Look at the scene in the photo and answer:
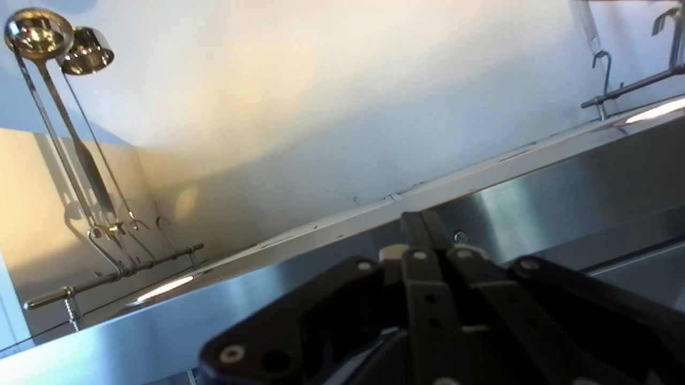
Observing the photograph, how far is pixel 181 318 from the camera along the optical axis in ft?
0.86

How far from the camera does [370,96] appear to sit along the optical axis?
722 mm

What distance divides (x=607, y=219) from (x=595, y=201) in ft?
0.04

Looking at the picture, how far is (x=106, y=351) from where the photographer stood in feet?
0.88

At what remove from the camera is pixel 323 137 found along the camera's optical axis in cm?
73.1

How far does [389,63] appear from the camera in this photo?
0.72m

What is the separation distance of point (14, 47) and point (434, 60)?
61.3 centimetres

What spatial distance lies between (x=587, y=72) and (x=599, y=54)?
0.05 meters

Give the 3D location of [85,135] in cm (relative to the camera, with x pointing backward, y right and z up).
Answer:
(-54.3, -35.8, 8.2)

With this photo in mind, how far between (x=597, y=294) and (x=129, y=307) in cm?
31.5

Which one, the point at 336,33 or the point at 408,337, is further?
the point at 336,33

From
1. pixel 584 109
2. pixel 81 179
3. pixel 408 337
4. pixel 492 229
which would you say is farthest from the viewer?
pixel 584 109

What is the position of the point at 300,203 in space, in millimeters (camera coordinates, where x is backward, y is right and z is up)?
(-739, -82, -19)

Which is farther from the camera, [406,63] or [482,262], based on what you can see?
[406,63]

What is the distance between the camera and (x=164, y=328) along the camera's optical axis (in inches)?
10.38

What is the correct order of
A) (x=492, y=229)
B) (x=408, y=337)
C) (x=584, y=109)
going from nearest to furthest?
(x=408, y=337)
(x=492, y=229)
(x=584, y=109)

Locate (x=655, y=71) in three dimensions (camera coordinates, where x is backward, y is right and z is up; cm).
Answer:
(-59.9, 47.3, 18.7)

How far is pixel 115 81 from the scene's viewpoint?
75.3 cm

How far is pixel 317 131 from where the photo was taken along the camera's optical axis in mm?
731

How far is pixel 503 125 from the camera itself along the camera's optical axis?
2.317ft

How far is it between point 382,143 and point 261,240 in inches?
11.51

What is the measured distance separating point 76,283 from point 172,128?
1.186ft
